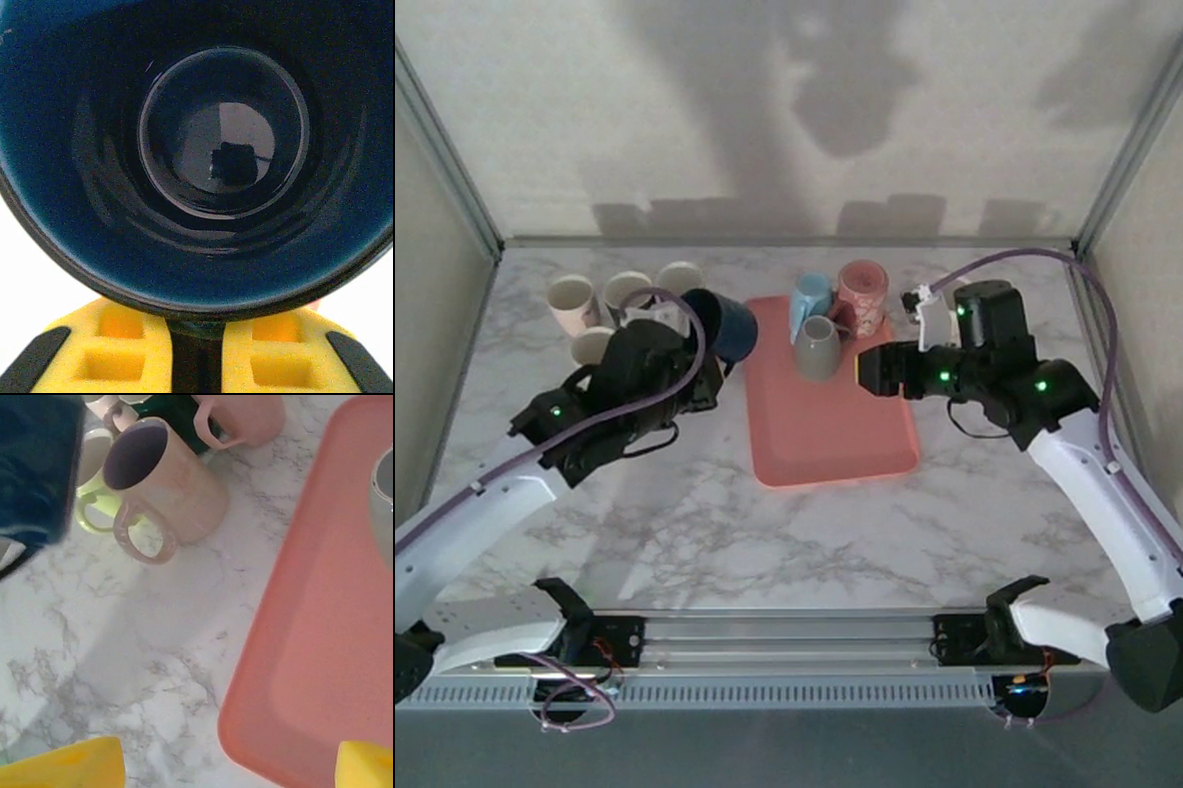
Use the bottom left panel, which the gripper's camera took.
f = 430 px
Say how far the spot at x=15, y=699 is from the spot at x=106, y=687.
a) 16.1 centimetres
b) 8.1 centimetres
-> a
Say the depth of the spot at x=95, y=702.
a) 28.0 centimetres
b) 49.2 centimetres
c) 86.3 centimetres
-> b
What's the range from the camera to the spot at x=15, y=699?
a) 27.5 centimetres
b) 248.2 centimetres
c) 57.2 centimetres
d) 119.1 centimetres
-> c
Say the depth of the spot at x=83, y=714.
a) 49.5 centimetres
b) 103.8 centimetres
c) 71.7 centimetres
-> a
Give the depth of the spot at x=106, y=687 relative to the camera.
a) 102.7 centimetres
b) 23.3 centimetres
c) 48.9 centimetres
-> c
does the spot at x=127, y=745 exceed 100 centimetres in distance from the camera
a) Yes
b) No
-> b
